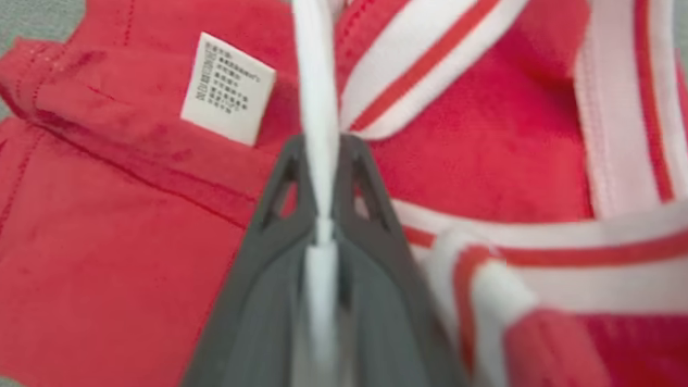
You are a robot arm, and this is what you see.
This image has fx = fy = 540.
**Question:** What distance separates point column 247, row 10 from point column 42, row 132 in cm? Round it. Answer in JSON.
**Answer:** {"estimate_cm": 8}

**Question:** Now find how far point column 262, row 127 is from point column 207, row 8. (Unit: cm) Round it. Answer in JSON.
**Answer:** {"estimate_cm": 6}

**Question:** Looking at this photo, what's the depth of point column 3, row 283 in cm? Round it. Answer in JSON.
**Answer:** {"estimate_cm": 18}

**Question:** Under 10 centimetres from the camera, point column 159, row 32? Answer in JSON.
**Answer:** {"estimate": false}

